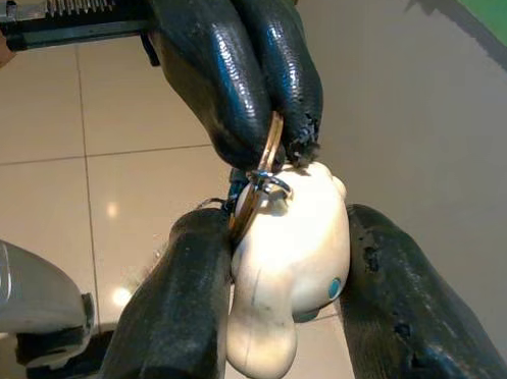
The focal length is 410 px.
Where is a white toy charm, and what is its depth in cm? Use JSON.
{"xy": [292, 266], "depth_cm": 7.4}
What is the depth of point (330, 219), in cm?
7.9
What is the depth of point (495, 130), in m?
0.532
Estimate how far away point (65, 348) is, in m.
0.538
